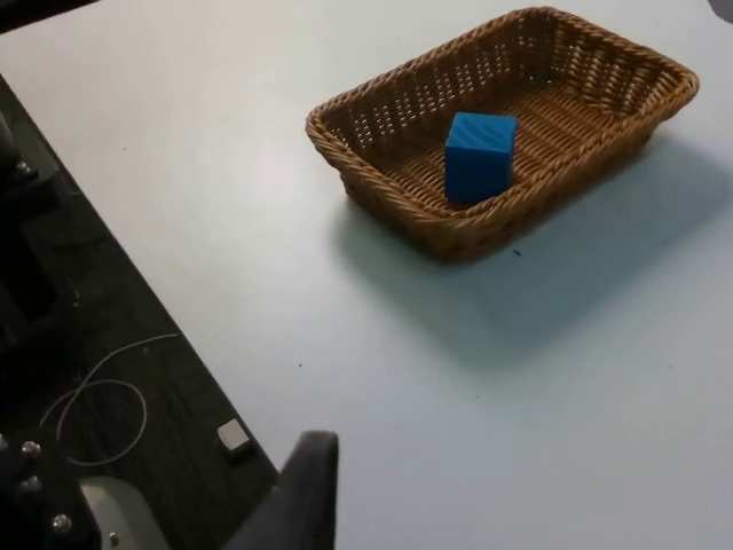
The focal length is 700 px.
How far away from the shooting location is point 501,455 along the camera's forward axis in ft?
1.399

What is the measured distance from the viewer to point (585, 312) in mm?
501

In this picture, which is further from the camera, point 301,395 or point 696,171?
point 696,171

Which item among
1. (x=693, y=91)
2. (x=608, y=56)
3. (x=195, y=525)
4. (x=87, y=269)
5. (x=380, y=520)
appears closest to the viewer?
(x=380, y=520)

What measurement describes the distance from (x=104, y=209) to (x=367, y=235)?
230 mm

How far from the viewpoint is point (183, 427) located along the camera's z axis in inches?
52.17

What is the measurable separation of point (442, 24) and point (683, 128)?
0.300 metres

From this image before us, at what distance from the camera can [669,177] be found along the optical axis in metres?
0.599

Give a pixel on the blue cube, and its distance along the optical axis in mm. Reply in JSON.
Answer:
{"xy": [479, 156], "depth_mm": 533}

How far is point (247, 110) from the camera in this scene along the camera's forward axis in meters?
0.698

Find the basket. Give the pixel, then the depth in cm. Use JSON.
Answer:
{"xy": [379, 185], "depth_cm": 50.1}

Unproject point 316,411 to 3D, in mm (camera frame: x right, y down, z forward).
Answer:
(-32, 76, 454)

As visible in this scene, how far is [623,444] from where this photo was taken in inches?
16.85

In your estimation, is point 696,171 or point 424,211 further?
point 696,171

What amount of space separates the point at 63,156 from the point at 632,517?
1.861ft

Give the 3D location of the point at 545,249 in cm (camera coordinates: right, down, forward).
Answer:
(14.1, -3.6, 54.6)

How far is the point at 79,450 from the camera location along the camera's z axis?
130.4cm

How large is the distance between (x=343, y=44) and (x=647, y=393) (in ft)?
1.695

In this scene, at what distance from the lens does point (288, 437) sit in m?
0.442
